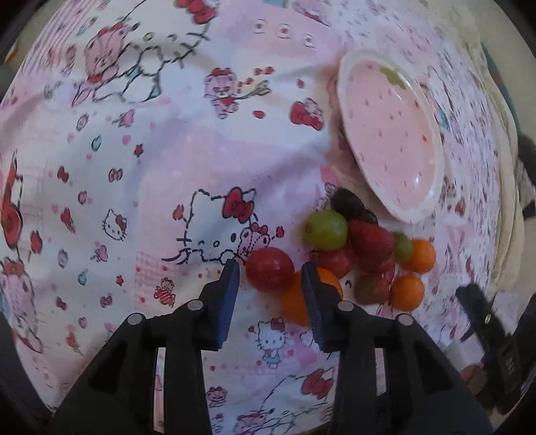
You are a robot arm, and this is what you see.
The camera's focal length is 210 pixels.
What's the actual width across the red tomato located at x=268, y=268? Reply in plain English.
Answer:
Side to side, the width of the red tomato located at x=268, y=268 is about 2.8 centimeters.
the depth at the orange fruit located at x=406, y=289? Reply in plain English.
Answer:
The estimated depth of the orange fruit located at x=406, y=289 from the camera is 16.9 centimeters.
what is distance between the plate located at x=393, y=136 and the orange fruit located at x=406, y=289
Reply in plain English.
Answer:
Measured in 3D, the distance from the plate located at x=393, y=136 to the orange fruit located at x=406, y=289 is 17.0 centimeters.
